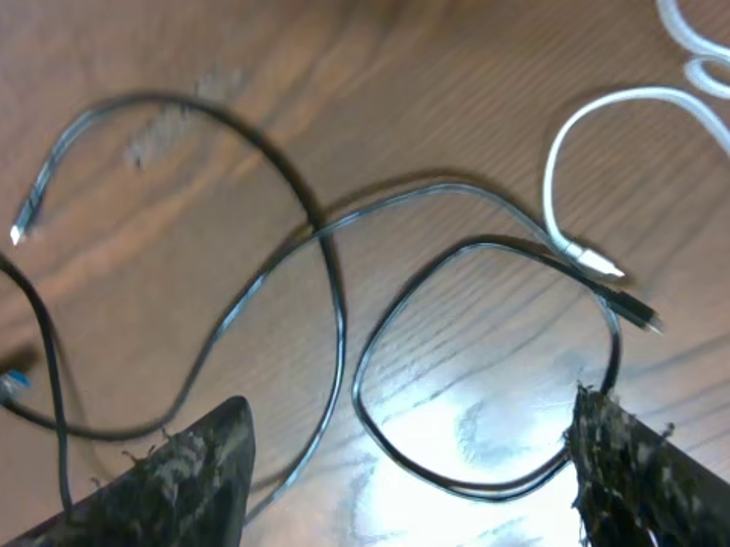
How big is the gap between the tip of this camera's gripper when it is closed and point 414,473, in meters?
0.210

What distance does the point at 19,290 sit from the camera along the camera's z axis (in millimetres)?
316

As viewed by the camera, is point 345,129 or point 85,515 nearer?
point 85,515

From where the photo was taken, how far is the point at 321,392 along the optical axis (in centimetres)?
29.0

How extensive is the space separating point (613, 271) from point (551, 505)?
13.9 cm

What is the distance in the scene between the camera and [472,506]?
28.4cm

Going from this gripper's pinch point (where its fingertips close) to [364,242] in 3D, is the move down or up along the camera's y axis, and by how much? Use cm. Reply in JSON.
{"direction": "up", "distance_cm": 5.2}

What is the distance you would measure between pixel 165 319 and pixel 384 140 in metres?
0.166

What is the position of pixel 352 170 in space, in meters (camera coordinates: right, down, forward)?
(-0.006, -0.055, 0.266)

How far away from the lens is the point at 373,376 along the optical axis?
28.2 centimetres

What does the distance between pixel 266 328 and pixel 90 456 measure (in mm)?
149

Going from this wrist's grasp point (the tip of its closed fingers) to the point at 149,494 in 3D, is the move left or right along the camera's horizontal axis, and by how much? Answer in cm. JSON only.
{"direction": "left", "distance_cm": 3.8}

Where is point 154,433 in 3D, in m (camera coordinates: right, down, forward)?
(-0.129, 0.099, 0.315)

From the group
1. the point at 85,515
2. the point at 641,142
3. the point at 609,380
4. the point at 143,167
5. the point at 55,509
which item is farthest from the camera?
the point at 55,509

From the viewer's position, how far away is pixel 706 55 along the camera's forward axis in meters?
0.225

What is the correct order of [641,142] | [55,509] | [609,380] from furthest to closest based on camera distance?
[55,509]
[609,380]
[641,142]

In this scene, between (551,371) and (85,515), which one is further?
(551,371)

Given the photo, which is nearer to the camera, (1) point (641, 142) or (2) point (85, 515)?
(2) point (85, 515)

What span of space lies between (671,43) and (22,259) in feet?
1.244

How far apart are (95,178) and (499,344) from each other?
248mm

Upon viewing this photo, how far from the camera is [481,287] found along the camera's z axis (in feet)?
0.864

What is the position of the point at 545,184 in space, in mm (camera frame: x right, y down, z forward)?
(93, -46, 248)

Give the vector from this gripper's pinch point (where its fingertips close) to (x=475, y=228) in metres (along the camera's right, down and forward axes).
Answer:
(0.052, -0.058, 0.164)

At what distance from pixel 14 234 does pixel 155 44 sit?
0.143m

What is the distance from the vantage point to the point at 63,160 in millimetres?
296

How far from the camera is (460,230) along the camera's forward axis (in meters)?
0.261

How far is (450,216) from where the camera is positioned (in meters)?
0.260
